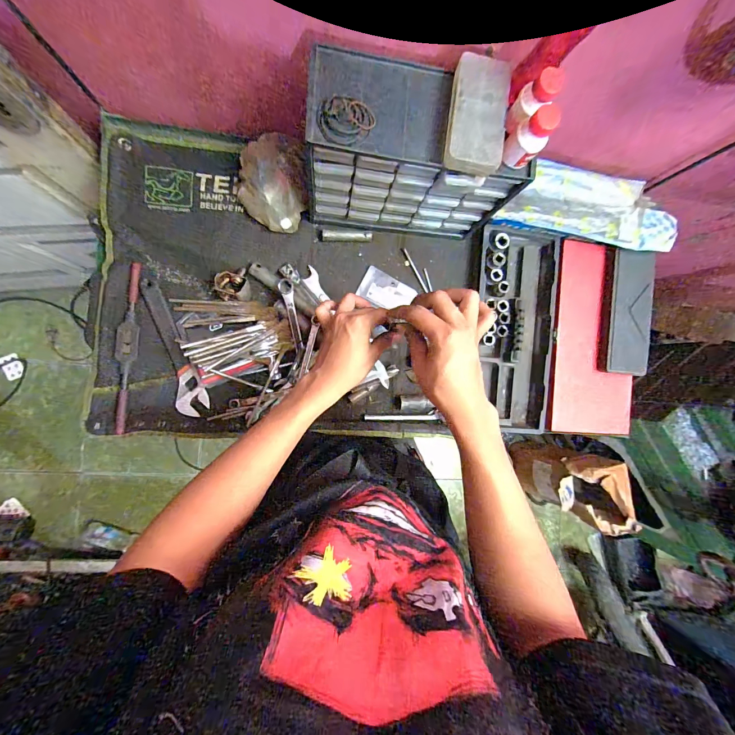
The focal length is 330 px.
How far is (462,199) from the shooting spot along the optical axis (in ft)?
1.631

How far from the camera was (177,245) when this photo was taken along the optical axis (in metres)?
0.556

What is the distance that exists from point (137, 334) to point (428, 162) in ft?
1.668

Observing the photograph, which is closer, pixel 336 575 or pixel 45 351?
pixel 336 575

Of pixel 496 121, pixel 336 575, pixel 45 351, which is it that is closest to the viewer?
pixel 336 575

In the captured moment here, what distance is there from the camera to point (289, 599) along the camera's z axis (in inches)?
8.99

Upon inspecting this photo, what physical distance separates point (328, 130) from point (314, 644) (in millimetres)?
490

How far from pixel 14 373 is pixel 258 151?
1269 millimetres

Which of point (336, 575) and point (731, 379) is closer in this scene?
point (336, 575)

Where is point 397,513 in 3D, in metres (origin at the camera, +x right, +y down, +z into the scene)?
(0.032, 0.154, 0.346)

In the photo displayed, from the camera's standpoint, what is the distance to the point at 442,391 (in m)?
0.346

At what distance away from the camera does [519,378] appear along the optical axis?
0.666 m

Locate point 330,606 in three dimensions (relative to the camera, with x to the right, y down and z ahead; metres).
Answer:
(-0.027, 0.172, 0.237)

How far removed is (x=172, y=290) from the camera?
54.7cm

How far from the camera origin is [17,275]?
3.525ft

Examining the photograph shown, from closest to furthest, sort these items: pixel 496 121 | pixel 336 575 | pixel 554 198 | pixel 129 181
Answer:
pixel 336 575 → pixel 496 121 → pixel 129 181 → pixel 554 198

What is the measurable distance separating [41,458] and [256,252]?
50.15 inches

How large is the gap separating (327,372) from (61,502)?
1.346 m

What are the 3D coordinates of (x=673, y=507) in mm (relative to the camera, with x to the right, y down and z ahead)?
(967, 441, 1038)

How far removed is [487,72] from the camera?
390mm

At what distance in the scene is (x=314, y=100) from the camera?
1.236 feet

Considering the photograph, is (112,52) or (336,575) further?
(112,52)

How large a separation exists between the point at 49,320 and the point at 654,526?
2.227 metres
